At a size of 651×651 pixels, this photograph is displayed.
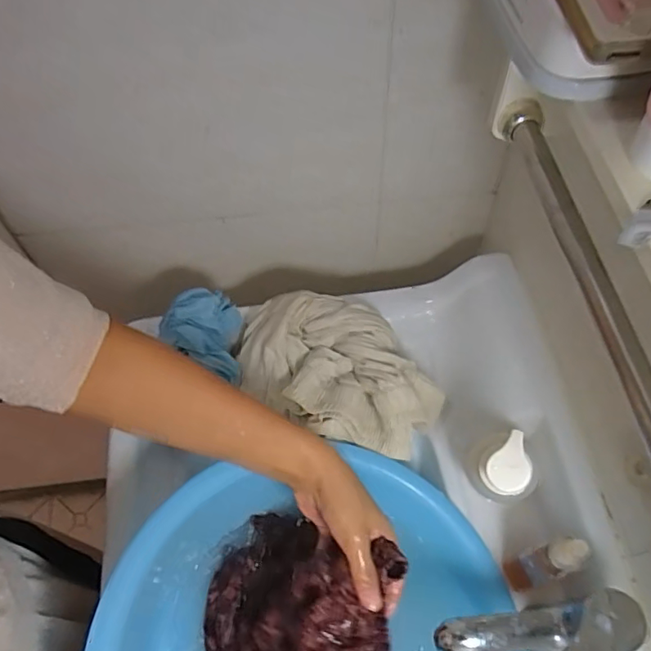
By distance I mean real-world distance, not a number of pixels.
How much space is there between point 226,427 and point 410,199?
0.395 meters

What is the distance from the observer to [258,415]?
1.400 feet

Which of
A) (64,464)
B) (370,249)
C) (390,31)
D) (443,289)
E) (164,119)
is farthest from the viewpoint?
(64,464)

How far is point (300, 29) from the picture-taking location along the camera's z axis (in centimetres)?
52.3

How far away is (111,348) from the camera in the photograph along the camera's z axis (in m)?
0.392

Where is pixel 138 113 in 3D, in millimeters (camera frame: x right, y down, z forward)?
(-195, -219, 593)

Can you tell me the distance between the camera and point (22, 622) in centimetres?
42.5

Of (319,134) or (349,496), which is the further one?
(319,134)

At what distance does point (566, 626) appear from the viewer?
1.293 feet

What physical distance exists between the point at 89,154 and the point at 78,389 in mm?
343

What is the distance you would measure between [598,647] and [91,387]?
0.400 meters

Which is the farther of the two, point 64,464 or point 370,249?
point 64,464

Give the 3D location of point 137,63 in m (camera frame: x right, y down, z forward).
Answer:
(-0.179, -0.248, 0.548)

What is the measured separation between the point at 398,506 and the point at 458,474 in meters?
0.088

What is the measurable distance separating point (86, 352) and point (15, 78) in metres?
0.329

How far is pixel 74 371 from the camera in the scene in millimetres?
371

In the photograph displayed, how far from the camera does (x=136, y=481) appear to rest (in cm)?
55.6

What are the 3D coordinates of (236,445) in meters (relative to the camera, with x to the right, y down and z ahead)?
(-0.071, 0.097, 0.428)

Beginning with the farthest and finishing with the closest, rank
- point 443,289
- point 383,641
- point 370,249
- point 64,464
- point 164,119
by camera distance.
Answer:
point 64,464 > point 370,249 > point 443,289 > point 164,119 > point 383,641

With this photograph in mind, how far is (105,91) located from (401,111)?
0.300 meters

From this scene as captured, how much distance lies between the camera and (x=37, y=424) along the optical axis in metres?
1.307

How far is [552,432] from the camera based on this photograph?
0.536m

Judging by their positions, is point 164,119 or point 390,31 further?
point 164,119
